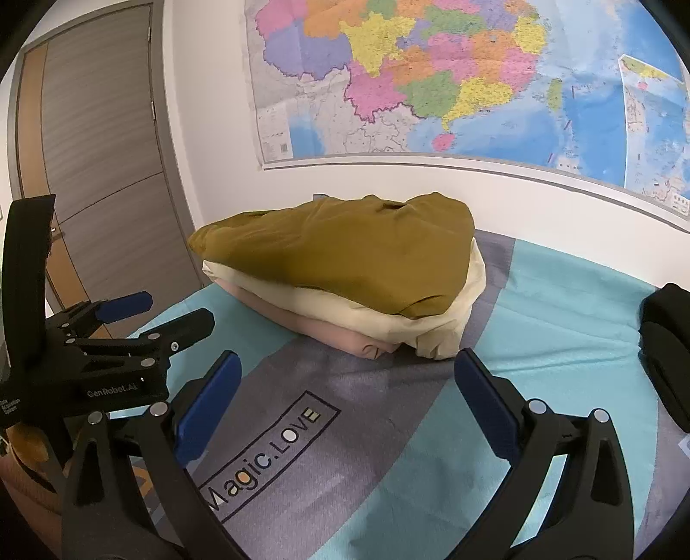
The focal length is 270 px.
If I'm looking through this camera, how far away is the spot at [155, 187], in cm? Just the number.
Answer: 102.0
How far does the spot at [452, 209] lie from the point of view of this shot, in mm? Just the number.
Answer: 331
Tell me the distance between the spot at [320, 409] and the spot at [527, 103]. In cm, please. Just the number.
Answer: 42.8
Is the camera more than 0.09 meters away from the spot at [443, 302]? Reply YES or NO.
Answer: YES
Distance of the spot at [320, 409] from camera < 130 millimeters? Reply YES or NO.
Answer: NO
